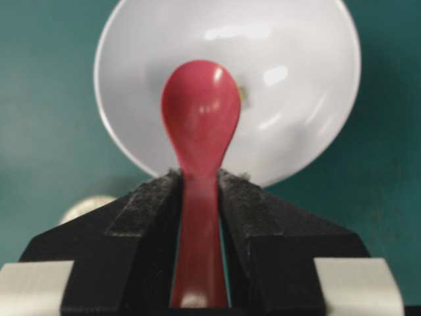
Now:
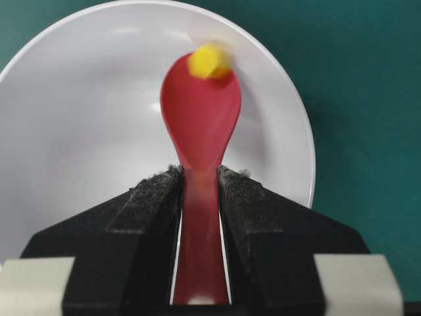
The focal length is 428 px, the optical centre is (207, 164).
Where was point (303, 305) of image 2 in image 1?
on the gripper
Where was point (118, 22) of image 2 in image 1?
out of view
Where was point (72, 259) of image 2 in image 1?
on the gripper
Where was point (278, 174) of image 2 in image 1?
[331, 64]
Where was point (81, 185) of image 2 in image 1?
hidden
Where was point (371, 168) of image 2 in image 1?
[419, 70]
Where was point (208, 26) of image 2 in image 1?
out of view
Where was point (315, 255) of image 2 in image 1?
on the gripper
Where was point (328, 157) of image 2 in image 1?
[378, 66]
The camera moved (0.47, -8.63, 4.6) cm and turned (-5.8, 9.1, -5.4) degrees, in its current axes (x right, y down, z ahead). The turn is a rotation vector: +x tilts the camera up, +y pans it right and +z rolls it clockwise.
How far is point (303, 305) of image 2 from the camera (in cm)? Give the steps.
Match in image 1: it moves with the camera, so can't triangulate
Depth ≈ 7.1 cm
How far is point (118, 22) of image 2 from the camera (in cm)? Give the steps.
Match in image 1: out of view, so can't triangulate
Depth ≈ 20.5 cm
